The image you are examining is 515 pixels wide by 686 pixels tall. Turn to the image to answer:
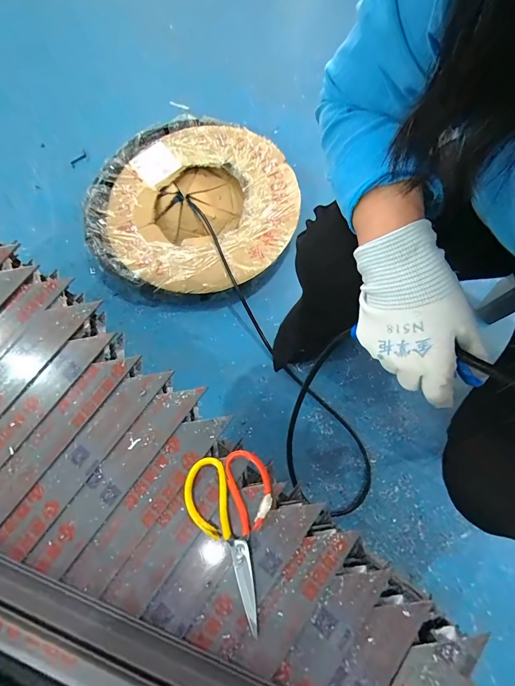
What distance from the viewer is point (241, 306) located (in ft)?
2.705

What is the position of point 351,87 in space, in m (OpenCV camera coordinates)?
(0.083, -0.225, 0.306)

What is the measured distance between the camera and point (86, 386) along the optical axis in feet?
1.701

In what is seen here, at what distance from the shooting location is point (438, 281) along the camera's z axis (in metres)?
0.252

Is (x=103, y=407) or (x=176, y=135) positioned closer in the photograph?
(x=103, y=407)

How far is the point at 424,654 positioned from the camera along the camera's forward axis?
1.364ft

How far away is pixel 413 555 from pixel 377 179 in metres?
0.710

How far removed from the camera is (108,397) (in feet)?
1.686

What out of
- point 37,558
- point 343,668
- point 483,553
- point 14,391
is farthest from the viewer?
point 483,553

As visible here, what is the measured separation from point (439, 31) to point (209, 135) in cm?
80.9

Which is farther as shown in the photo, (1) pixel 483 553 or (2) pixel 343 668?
(1) pixel 483 553

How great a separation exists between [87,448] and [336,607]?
0.390 m

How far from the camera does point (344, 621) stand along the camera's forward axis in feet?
1.404

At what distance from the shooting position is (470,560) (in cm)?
67.0

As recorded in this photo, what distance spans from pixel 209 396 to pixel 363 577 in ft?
1.485

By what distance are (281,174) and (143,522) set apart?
30.68 inches

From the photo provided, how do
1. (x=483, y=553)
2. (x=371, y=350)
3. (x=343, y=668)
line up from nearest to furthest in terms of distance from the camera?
(x=371, y=350)
(x=343, y=668)
(x=483, y=553)

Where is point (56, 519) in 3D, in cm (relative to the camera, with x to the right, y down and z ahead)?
(-27.3, 24.0, 47.2)

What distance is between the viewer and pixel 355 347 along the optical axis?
783 mm

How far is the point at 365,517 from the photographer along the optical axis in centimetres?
70.2

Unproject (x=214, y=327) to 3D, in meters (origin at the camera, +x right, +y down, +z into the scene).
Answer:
(-0.102, -0.038, 0.826)

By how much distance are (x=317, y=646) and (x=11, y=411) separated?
1.709 feet
